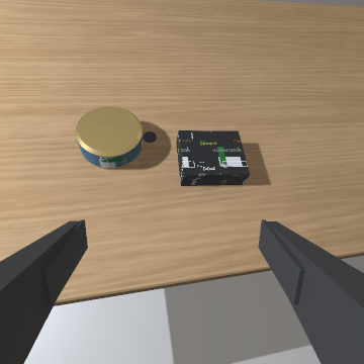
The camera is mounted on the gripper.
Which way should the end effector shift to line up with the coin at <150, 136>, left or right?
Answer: Relative to my fingers, the coin at <150, 136> is on my left.
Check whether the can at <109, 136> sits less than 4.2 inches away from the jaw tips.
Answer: nope
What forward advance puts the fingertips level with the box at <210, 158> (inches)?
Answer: Depth-wise, along the approach, the box at <210, 158> lies in front of the fingers by 8.4 inches.
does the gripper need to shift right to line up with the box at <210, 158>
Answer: yep
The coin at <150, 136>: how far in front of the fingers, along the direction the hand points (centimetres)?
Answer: Projected onto the approach axis, the distance from the fingertips to the coin at <150, 136> comes to 26.3 centimetres.
